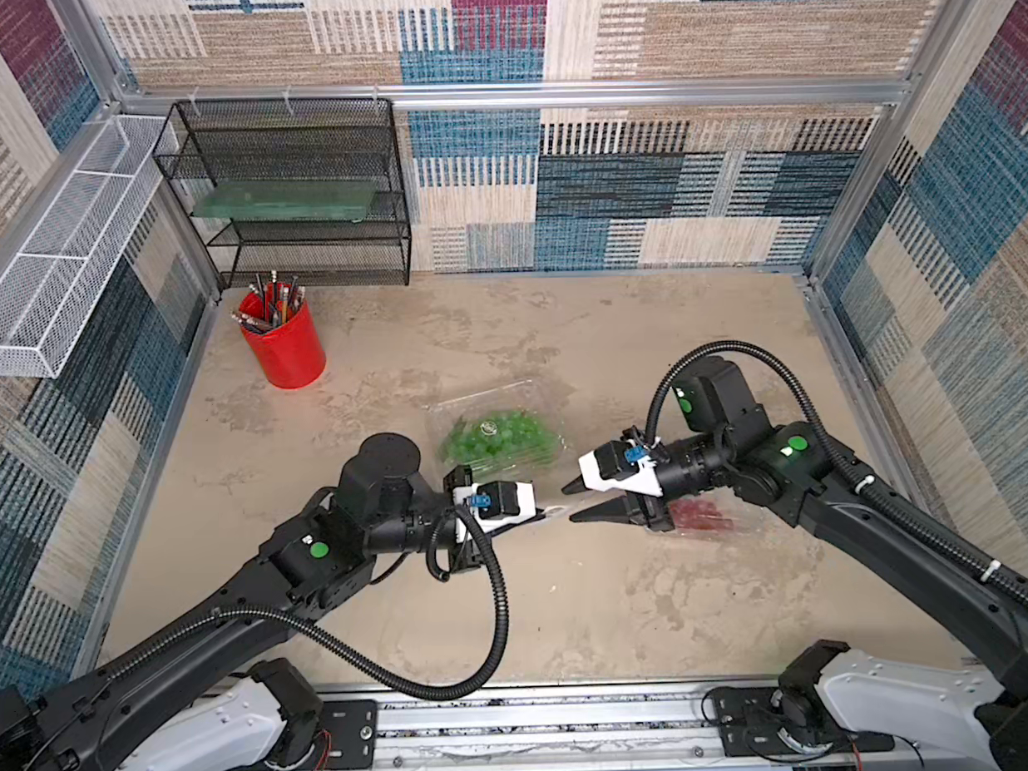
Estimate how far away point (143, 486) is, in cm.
101.4
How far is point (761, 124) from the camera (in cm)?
103.2
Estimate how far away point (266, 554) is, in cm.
54.9
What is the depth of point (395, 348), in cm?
113.8
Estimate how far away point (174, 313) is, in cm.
113.8
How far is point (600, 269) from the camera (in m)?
1.272
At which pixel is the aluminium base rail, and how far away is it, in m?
(643, 749), 0.741 m
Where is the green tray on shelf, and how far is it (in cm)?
(241, 200), 100.0 cm
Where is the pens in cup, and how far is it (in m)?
(272, 305), 1.008 m
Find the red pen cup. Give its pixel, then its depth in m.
(279, 327), 0.971 m
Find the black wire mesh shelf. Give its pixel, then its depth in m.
(269, 186), 1.092 m
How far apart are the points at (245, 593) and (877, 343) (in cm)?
106.1
